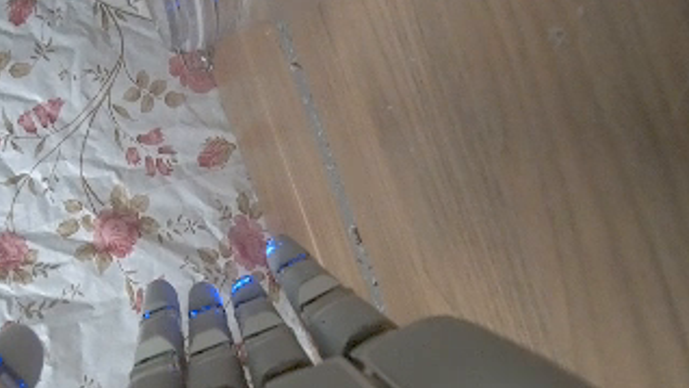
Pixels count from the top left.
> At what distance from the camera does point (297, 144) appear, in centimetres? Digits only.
38.7
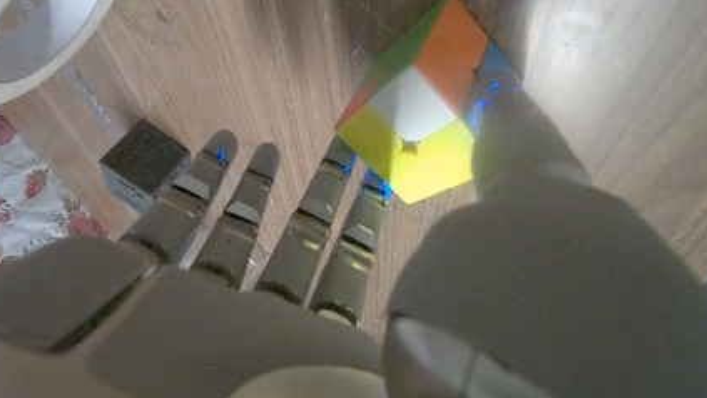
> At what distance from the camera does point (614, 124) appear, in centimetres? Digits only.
17.0
